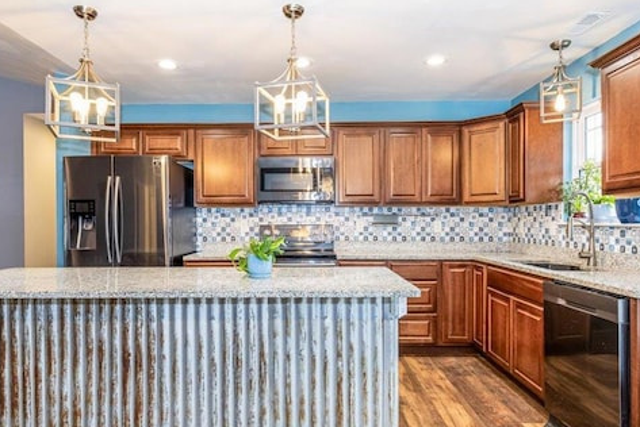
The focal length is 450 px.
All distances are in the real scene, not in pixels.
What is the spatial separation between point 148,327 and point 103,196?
197 centimetres

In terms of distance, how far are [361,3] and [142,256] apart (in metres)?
2.62

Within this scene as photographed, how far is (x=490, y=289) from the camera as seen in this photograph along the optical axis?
12.4ft

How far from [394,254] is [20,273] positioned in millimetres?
2999

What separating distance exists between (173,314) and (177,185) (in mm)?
2114

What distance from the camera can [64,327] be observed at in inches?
83.5

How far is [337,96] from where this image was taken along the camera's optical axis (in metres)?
4.50

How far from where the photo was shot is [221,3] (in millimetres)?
2558

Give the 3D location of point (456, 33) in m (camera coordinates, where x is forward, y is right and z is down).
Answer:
(3.08, 0.90, -1.20)

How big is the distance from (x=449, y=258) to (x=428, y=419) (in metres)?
1.67

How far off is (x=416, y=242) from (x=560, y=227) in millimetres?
1331

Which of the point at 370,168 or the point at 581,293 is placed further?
the point at 370,168

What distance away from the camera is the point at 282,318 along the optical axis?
221 cm

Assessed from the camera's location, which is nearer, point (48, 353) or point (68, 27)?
point (48, 353)

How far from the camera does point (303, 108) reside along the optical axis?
219 centimetres

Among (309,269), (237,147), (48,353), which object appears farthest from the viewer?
(237,147)

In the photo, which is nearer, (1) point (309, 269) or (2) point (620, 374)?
(2) point (620, 374)

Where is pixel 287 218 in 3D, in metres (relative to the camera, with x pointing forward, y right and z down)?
(4.64, -0.35, 0.05)

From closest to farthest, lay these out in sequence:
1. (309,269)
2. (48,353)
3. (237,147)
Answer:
1. (48,353)
2. (309,269)
3. (237,147)

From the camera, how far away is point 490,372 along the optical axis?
3677mm

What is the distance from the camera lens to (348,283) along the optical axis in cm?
216

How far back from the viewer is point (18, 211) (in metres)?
4.38

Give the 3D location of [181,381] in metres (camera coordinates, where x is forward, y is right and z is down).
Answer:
(2.17, -0.69, 0.84)
